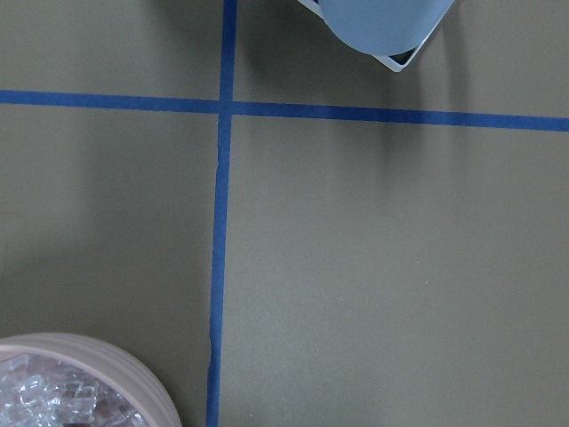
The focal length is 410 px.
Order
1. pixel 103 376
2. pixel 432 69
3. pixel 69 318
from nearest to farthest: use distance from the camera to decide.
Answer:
1. pixel 103 376
2. pixel 432 69
3. pixel 69 318

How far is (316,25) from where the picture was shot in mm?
309

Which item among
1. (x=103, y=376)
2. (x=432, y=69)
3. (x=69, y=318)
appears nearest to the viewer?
(x=103, y=376)

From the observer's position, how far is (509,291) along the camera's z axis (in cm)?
32.5

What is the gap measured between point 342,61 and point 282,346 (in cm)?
22.7

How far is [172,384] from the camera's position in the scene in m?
0.34

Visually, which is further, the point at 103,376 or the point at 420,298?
the point at 420,298

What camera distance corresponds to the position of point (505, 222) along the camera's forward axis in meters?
0.32

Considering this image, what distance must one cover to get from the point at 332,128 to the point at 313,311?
0.14 m

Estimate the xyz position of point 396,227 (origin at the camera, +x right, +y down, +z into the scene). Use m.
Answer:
(0.087, 0.012, 0.322)

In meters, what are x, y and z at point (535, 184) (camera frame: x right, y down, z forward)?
(0.193, -0.021, 0.317)

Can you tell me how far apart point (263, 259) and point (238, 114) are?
0.375ft

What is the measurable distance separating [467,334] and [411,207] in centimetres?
11.3

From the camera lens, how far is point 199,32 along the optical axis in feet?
1.02

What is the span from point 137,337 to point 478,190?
0.29 m

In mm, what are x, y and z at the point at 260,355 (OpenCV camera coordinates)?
(-21, 116, 332)

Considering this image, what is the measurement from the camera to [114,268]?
0.33m

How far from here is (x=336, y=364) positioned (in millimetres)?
332

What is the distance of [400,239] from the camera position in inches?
12.69

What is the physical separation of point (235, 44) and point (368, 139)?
12.4 centimetres

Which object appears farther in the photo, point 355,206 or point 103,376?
point 355,206

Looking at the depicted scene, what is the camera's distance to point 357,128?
315 millimetres

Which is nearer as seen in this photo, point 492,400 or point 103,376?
point 103,376
